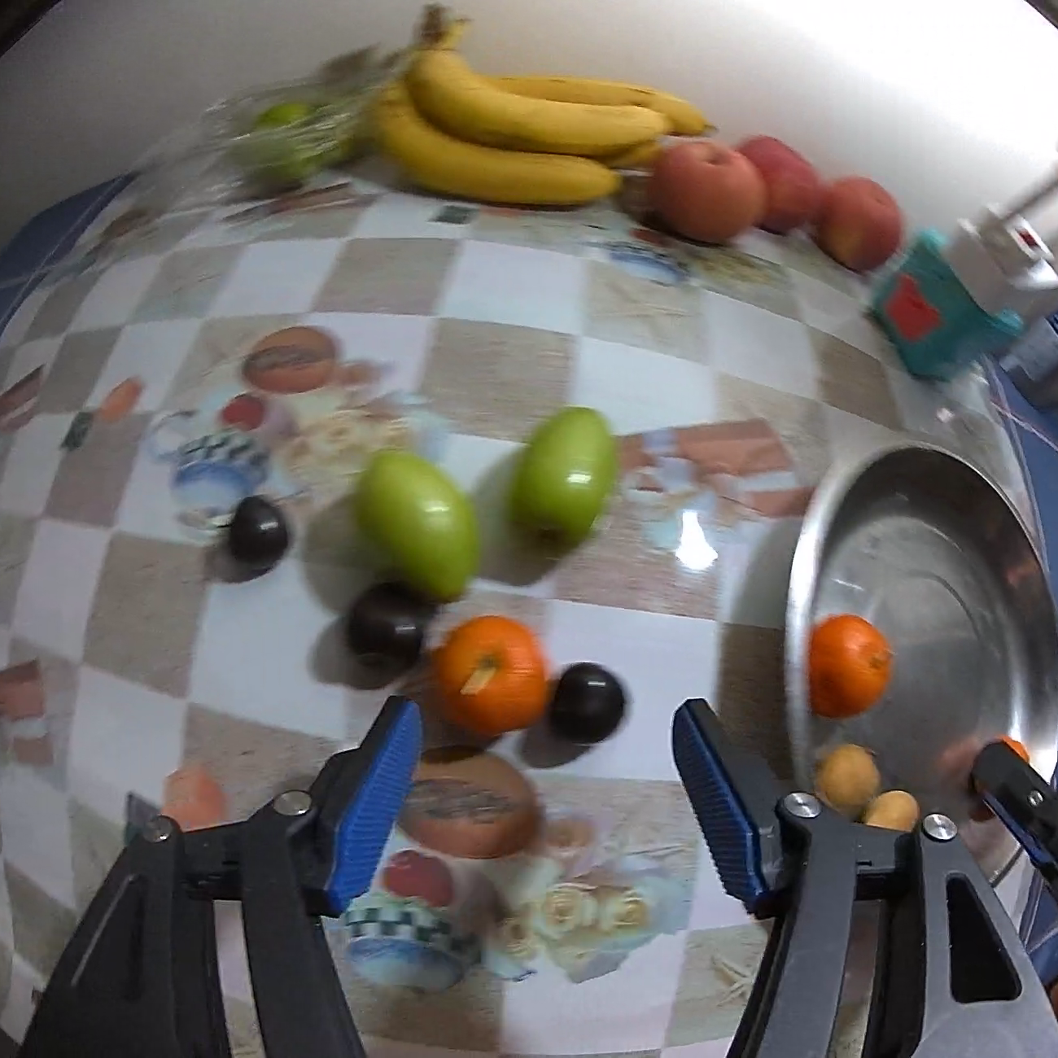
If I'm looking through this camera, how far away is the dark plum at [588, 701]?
15.0 cm
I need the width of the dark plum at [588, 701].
2.5 cm
